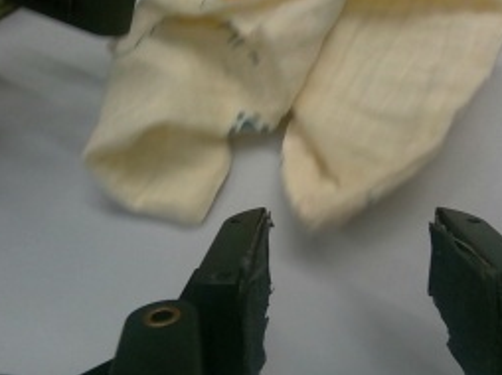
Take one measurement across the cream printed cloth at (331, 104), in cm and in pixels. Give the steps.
Actual size ≈ 13.6 cm
Edge pixels: (103, 104), (465, 104)
Size in the image = 465 − 103 = 362 px
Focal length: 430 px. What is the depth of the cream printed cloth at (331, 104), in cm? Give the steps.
Depth = focal length × actual size / size in the image = 430 × 13.6 / 362 = 16.2 cm
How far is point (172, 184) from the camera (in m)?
0.168
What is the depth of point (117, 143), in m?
0.156
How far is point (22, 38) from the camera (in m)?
0.258
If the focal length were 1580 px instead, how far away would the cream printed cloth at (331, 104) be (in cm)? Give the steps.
Depth = focal length × actual size / size in the image = 1580 × 13.6 / 362 = 59.4 cm
